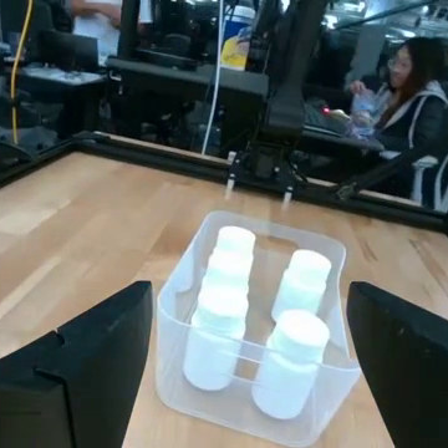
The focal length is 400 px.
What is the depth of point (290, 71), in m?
0.66
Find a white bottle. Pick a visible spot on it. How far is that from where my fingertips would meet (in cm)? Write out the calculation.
Where the fingertips would meet: at (241, 298), depth ≈ 11.0 cm
White bottle: at (284, 381), depth ≈ 24.9 cm
Forward = object depth - fingertip depth = 24.9 - 11.0 = 13.9 cm
Right of the fingertips ≈ 4.0 cm
Down from the fingertips ≈ 7.6 cm
Total distance = √(forward² + right² + down²) = √(13.9² + 4.0² + 7.6²) = 16.3 cm
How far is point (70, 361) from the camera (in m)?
0.06
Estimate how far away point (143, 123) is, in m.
1.22
